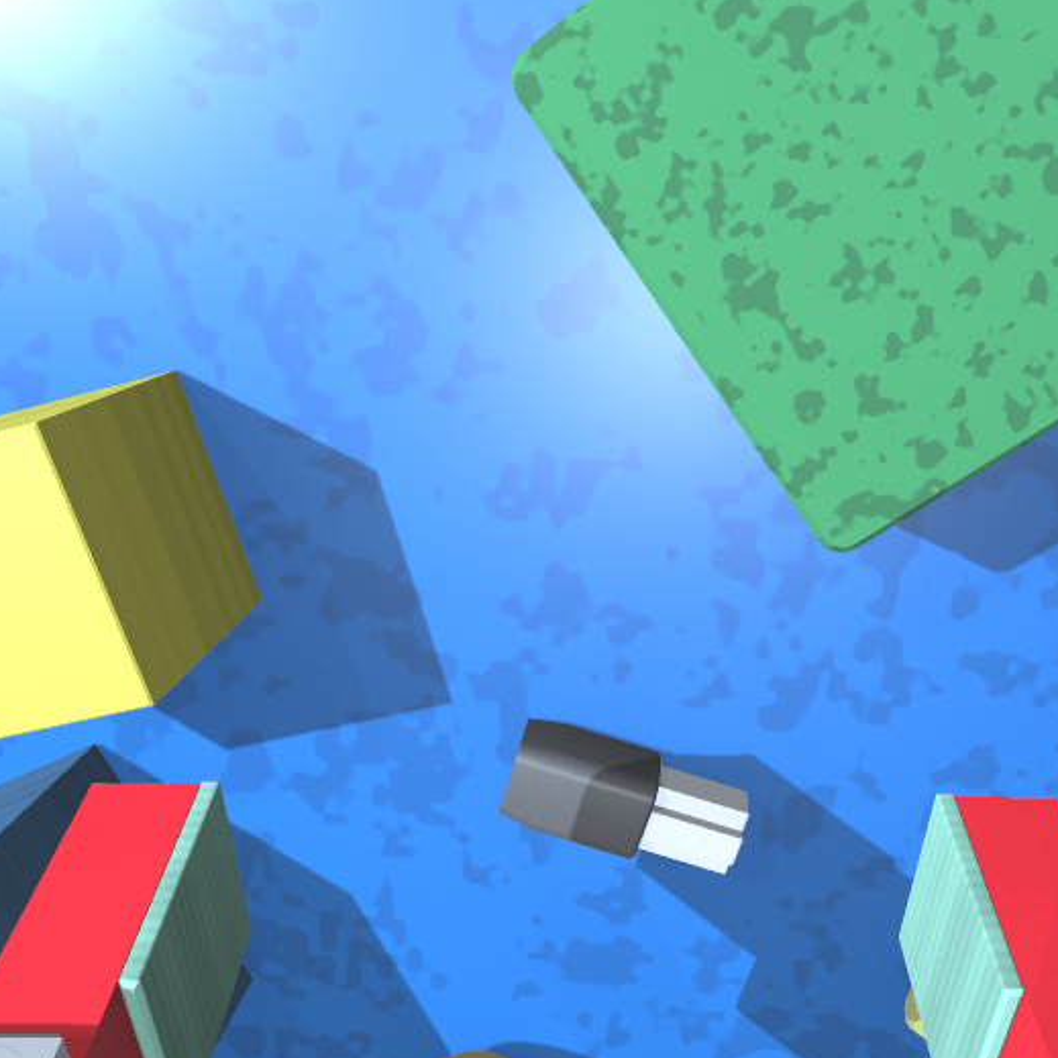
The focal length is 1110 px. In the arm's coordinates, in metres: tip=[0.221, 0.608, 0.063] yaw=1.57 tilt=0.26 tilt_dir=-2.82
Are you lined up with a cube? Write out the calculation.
Cube: pixel (56, 565)
Going straight down, the gripper lands at: (617, 641)
Offset right in the picture ≈ -0.067 m
Offset up in the picture ≈ 0.023 m
Picture right, in the arm's axes = (cos(yaw), sin(yaw)) = (cos(1.57), sin(1.57)) = (0.001, 1.000)
Picture up, in the arm's axes = (-sin(yaw), cos(yaw)) = (-1.000, 0.001)
Move = offset right × picture right + offset up × picture up = -0.067 × (0.001, 1.000) + 0.023 × (-1.000, 0.001) = (-0.023, -0.067) m
New position = tip + move = (0.221, 0.608) + (-0.023, -0.067) = (0.198, 0.541) m
Distance to move = √((-0.023)² + (-0.067)²) = 0.071 m
Lined up (within 0.02 m)? 0.071 ≥ 0.02, so no
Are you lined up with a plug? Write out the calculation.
Plug: pixel (620, 798)
Going straight down, the gripper lands at: (617, 641)
Offset right in the picture ≈ 0.002 m
Offset up in the picture ≈ -0.020 m
Picture right, in the arm's axes = (cos(yaw), sin(yaw)) = (cos(1.57), sin(1.57)) = (0.001, 1.000)
Picture up, in the arm's axes = (-sin(yaw), cos(yaw)) = (-1.000, 0.001)
Move = offset right × picture right + offset up × picture up = 0.002 × (0.001, 1.000) + (-0.020) × (-1.000, 0.001) = (0.020, 0.002) m
New position = tip + move = (0.221, 0.608) + (0.020, 0.002) = (0.241, 0.610) m
Distance to move = √(0.020² + 0.002²) = 0.02010 m
Lined up (within 0.02 m)? 0.02010 ≥ 0.02, so no
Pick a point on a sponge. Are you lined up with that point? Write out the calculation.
Sponge: pixel (948, 200)
Going straight down, the gripper lands at: (617, 641)
Offset right in the picture ≈ 0.036 m
Offset up in the picture ≈ 0.069 m
Picture right, in the arm's axes = (cos(yaw), sin(yaw)) = (cos(1.57), sin(1.57)) = (0.001, 1.000)
Picture up, in the arm's axes = (-sin(yaw), cos(yaw)) = (-1.000, 0.001)
Move = offset right × picture right + offset up × picture up = 0.036 × (0.001, 1.000) + 0.069 × (-1.000, 0.001) = (-0.069, 0.036) m
New position = tip + move = (0.221, 0.608) + (-0.069, 0.036) = (0.152, 0.644) m
Distance to move = √((-0.069)² + 0.036²) = 0.078 m
Lined up (within 0.02 m)? 0.078 ≥ 0.02, so no
